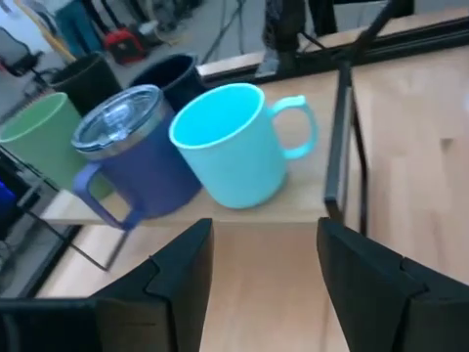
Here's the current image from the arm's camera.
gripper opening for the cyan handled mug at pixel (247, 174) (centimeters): 11
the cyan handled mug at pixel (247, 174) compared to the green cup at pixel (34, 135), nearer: cyan handled mug
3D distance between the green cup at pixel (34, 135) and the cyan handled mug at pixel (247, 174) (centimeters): 23
